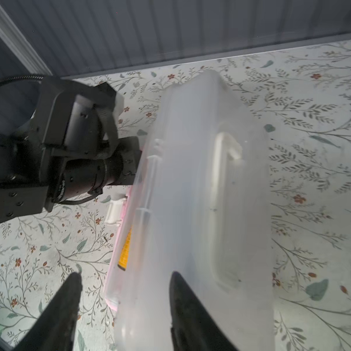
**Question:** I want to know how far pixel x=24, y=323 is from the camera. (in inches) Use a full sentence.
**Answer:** The estimated depth of pixel x=24, y=323 from the camera is 13.3 inches.

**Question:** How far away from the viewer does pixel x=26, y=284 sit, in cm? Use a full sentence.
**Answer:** From the viewpoint of this photo, pixel x=26, y=284 is 36.9 centimeters away.

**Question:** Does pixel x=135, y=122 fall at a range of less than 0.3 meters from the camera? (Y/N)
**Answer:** N

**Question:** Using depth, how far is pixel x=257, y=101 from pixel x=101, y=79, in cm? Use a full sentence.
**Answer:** The straight-line distance between pixel x=257, y=101 and pixel x=101, y=79 is 46.2 centimeters.

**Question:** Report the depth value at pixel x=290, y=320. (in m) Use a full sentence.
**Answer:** From where the picture was taken, pixel x=290, y=320 is about 0.310 meters away.

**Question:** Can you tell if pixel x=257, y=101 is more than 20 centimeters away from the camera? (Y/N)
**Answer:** Y

